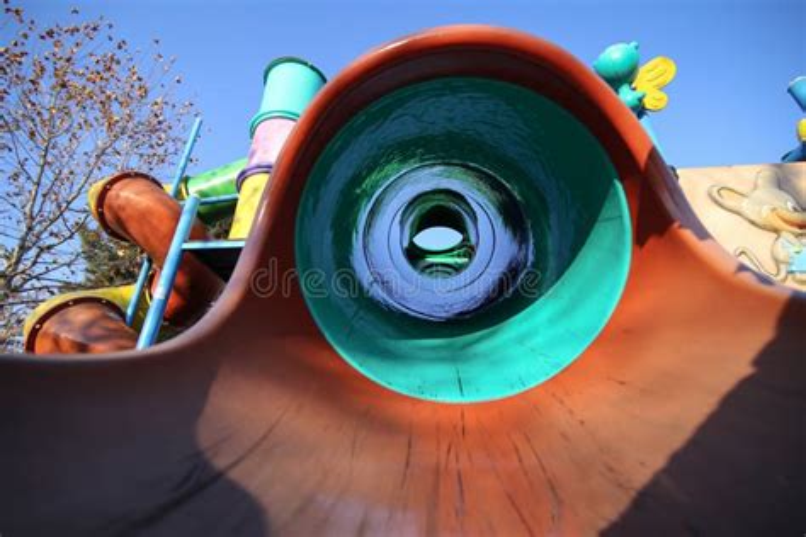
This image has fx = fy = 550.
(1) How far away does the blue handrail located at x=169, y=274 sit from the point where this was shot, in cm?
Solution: Maybe 385.5cm.
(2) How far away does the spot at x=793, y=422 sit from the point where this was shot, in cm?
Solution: Maybe 208.2cm.
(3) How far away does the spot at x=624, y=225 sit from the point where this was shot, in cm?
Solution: Maybe 285.4cm.
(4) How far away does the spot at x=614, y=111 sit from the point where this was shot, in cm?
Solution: Maybe 276.4cm.
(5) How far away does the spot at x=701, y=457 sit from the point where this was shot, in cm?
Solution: Maybe 210.6cm.
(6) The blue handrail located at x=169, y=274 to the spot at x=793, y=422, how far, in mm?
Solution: Roughly 3647mm.
